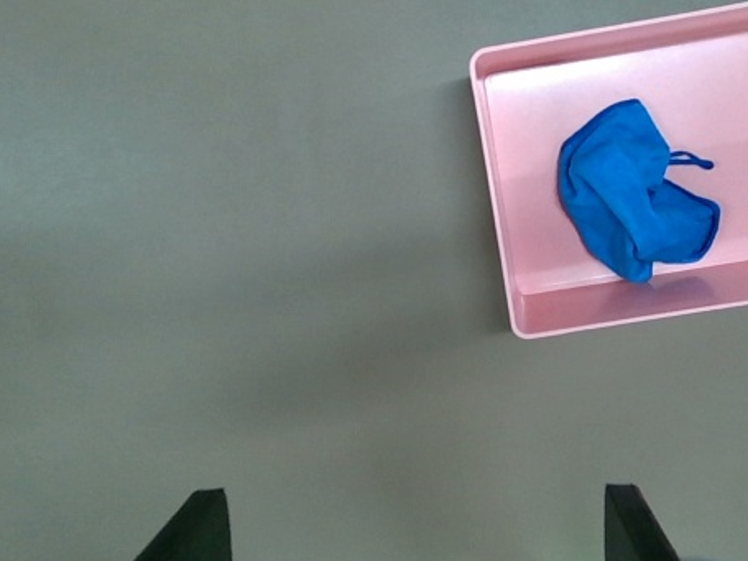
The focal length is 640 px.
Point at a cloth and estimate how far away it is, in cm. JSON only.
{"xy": [637, 221], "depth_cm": 54.6}
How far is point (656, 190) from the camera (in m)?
0.594
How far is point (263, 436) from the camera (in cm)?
68.3
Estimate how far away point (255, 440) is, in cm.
68.4
